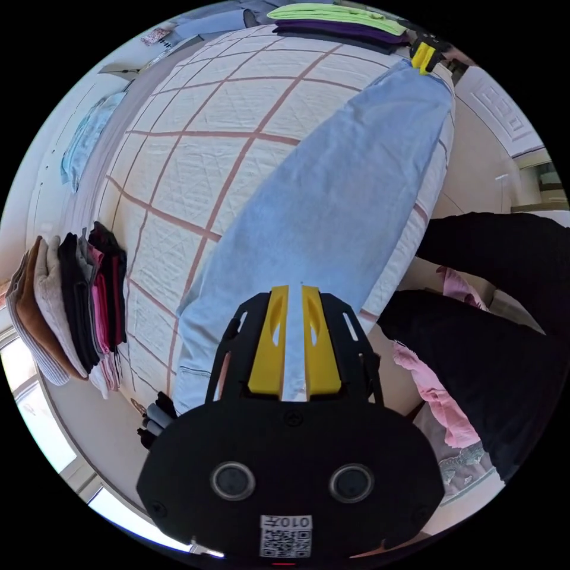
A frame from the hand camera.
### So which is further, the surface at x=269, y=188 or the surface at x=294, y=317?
The surface at x=294, y=317

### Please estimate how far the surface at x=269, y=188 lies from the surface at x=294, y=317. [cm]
18.6 cm

